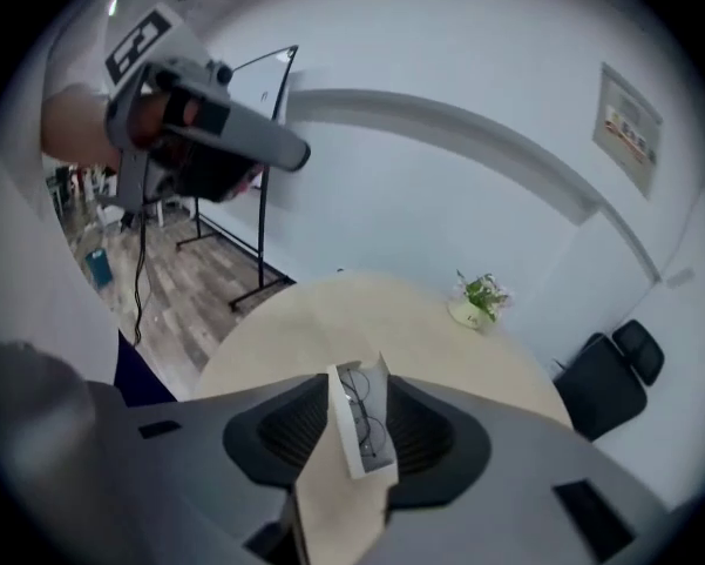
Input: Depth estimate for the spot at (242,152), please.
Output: That's 8.0 cm.
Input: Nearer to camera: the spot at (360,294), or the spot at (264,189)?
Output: The spot at (360,294) sits closer.
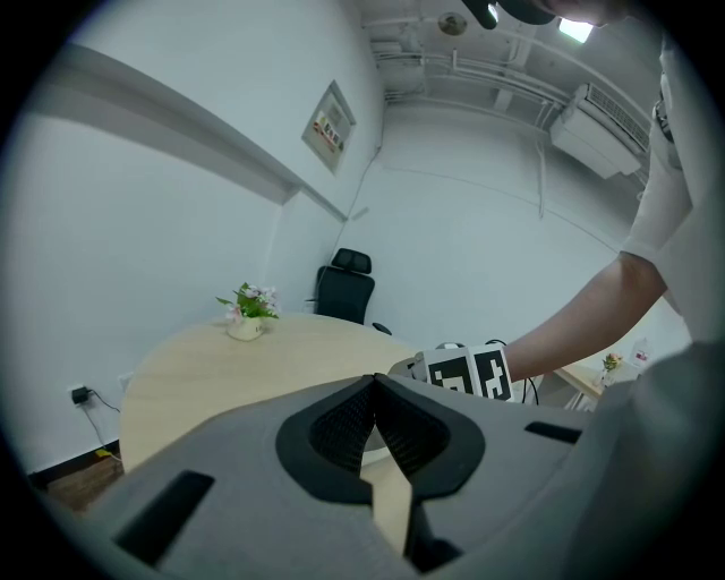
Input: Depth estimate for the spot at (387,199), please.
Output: That's 148.6 cm.
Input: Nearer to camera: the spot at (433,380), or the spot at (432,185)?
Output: The spot at (433,380) sits closer.
